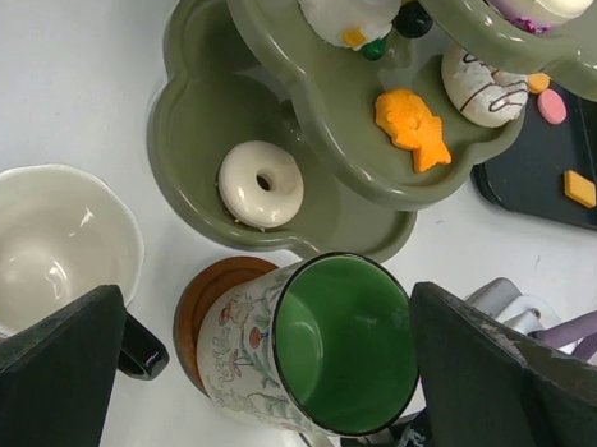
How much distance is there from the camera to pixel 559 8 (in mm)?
238

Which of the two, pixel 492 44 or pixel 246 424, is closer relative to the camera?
pixel 492 44

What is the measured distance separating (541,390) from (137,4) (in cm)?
44.9

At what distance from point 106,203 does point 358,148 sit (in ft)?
0.482

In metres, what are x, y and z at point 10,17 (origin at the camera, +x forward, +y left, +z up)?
(0.388, 0.208, 0.149)

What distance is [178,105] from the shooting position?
0.426 metres

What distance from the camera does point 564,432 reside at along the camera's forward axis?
73mm

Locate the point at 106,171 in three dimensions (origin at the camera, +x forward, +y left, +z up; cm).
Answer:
(39.0, 13.8, 3.7)

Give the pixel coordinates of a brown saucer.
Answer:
(212, 293)

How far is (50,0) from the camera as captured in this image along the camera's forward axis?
1.333 ft

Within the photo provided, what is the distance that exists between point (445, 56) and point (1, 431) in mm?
367

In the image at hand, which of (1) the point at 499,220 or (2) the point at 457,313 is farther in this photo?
(1) the point at 499,220

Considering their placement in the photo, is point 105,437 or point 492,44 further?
point 105,437

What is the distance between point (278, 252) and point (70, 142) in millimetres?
176

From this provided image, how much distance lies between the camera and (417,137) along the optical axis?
1.134 ft

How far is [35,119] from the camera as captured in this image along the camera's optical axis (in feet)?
1.233

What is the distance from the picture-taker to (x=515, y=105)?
0.385 metres

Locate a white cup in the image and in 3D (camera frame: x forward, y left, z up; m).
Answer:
[44,244], at (0.331, 0.156, -0.013)

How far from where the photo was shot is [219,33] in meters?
0.464
